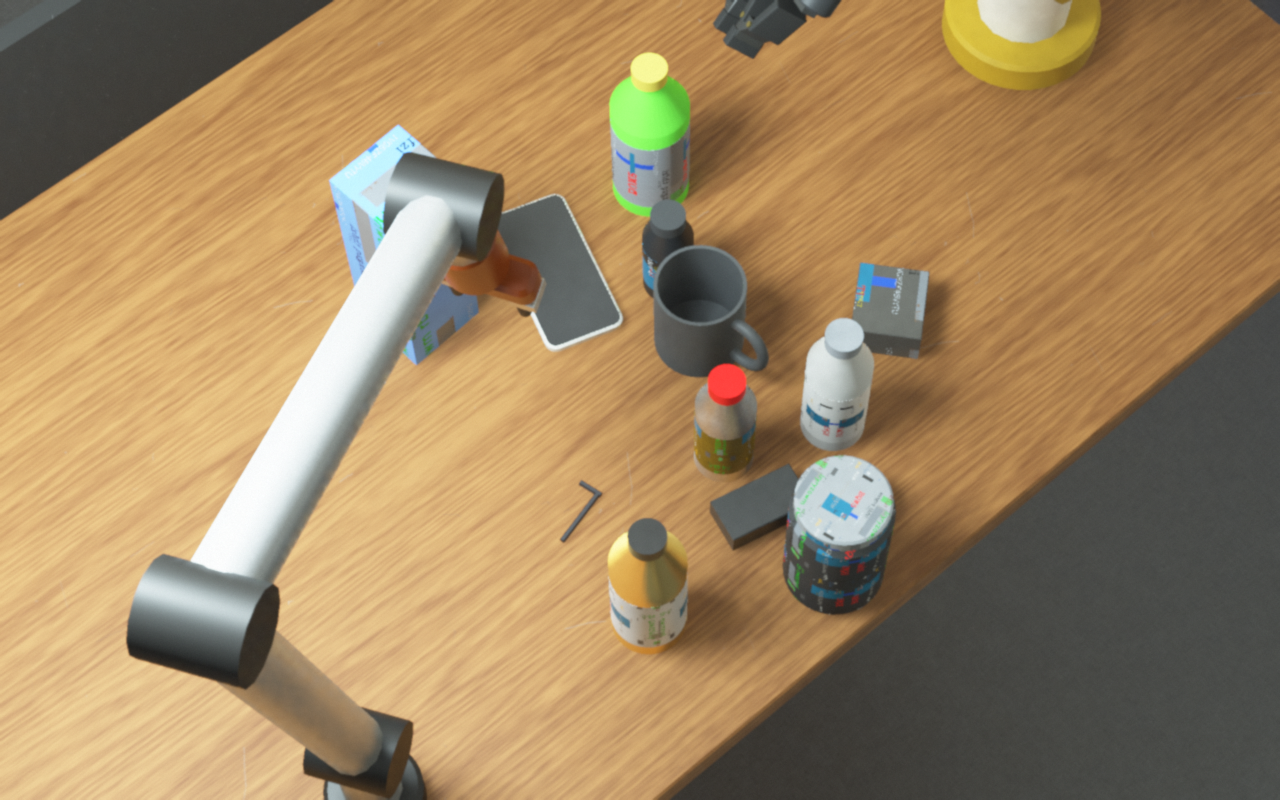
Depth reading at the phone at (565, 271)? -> 1.99 m
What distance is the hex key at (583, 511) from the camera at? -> 1.89 m
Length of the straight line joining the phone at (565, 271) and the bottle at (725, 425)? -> 0.25 m
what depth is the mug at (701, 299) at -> 1.98 m
